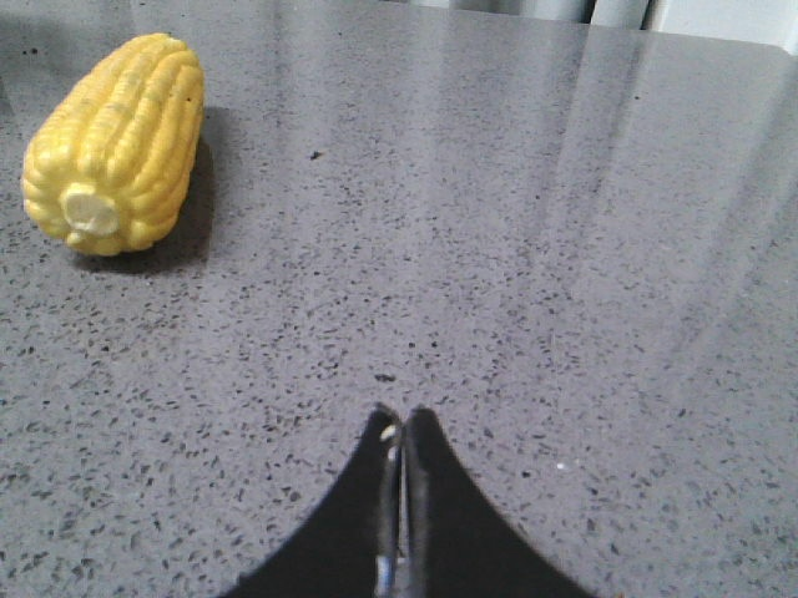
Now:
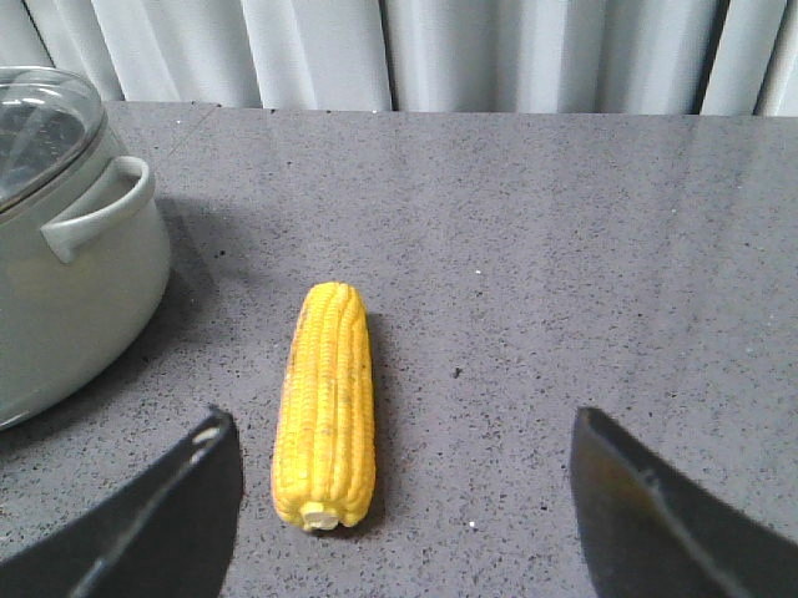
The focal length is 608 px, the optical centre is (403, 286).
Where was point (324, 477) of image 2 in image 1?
[100, 143]
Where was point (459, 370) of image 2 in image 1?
[318, 154]
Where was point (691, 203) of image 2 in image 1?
[581, 71]
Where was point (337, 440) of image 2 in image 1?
[130, 121]
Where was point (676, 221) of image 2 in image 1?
[567, 79]
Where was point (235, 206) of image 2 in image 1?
[62, 22]
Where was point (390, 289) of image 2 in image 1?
[244, 93]
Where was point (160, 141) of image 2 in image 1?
out of view
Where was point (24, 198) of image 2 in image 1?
out of view
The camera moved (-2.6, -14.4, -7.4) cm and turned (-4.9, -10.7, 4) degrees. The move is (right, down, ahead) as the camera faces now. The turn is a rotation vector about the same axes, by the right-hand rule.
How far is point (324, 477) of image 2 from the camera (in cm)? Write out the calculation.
In image 1: (100, 143)
Lens distortion: small
Corrected for the turn = (100, 143) rotated by (4.9, 10.7, -4) degrees = (216, 116)
Shift in y = 116 - 477 = -361 px
Pixels from centre = 116 - 286 = -170 px
Depth = (focal length * move down - pixels from centre * move ahead) / shift = (608 * (-14.4) - (-170) * (-7.4)) / (-361) = (-8755.2 - 1258) / (-361) = -10013.2 / (-361) = 27.7 cm
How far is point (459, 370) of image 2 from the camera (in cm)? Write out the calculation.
In image 1: (318, 154)
Lens distortion: small
Corrected for the turn = (318, 154) rotated by (4.9, 10.7, -4) degrees = (421, 102)
Shift in y = 102 - 370 = -268 px
Pixels from centre = 102 - 286 = -184 px
Depth = (focal length * move down - pixels from centre * move ahead) / shift = (608 * (-14.4) - (-184) * (-7.4)) / (-268) = (-8755.2 - 1361.6) / (-268) = -10116.8 / (-268) = 37.7 cm
